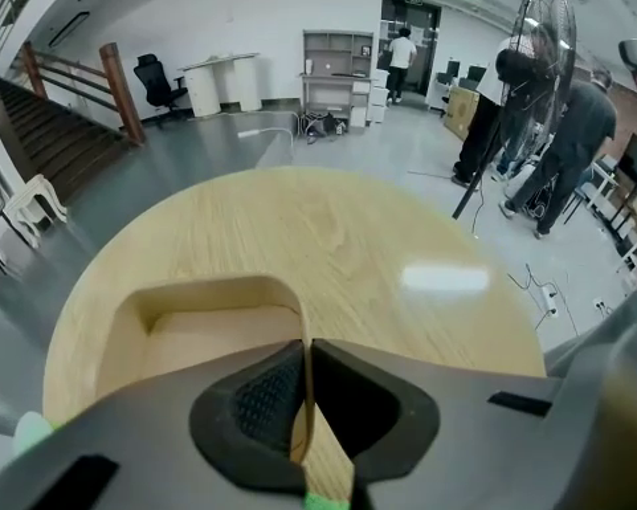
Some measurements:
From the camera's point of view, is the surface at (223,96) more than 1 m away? Yes.
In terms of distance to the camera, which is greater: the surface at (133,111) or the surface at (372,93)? The surface at (372,93).
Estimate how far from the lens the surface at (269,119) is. Approx. 2.01 m.
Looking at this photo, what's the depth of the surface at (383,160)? Approx. 2.08 m.
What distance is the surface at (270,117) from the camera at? Approx. 2.11 m.
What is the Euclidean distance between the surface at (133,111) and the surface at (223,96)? Approx. 1.49 m.
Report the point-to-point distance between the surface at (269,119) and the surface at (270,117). Approx. 0.15 m.
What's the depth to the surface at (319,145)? Approx. 2.25 m.
